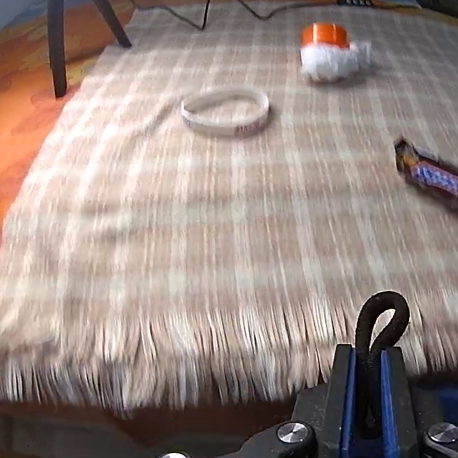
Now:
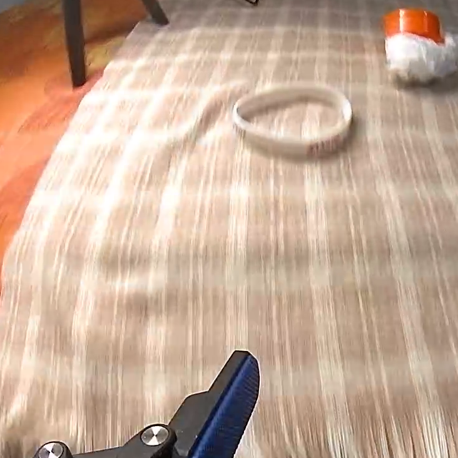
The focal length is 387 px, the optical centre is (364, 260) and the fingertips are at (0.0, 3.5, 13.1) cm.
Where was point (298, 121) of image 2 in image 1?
[230, 113]
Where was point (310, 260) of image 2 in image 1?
[232, 203]
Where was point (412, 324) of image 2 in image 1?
[306, 242]
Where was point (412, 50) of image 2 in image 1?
[320, 56]
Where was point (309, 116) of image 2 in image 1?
[238, 109]
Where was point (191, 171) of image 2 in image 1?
[150, 150]
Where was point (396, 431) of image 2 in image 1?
[291, 312]
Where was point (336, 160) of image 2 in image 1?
[256, 138]
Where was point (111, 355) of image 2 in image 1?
[87, 271]
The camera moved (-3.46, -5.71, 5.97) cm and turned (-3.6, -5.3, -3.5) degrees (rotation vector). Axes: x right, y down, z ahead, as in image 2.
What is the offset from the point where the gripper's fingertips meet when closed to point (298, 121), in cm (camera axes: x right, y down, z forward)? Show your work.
Match in image 1: (230, 113)
Lens distortion: too large to triangulate
Depth by eye ≈ 22.8 cm
Right of the camera ≈ -4.2 cm
Down from the camera ≈ -8.7 cm
Offset = (right, down, depth) - fingertips = (-4.2, -8.7, 22.8) - (0.0, 3.5, 13.1) = (-4.2, -12.2, 9.7) cm
Between the fingers? no
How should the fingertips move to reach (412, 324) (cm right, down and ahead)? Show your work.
Match in image 1: (306, 242)
Lens distortion: small
Without the rotation = (306, 242) rotated by (3.6, 5.3, 3.5) degrees = (344, 215)
Parallax in y = 215 - 324 = -109 px
Pixels from centre = 215 - 260 = -45 px
Depth = (focal length × move down - pixels from centre × move ahead) / parallax = (387 × (-5.71) - (-45) × 5.97) / (-109) = (-2209.77 - (-268.65)) / (-109) = -1941.12 / (-109) = 17.8 cm
Right of the camera = (x - centre x) × depth / focal length = (412 - 364) × 17.8 / 387 = 2.2 cm
Down from the camera = (y - centre y) × depth / focal length = (324 - 260) × 17.8 / 387 = 2.9 cm
Offset = (right, down, depth) - fingertips = (2.2, 2.9, 17.8) - (0.0, 3.5, 13.1) = (2.2, -0.6, 4.7) cm
Between the fingers? no
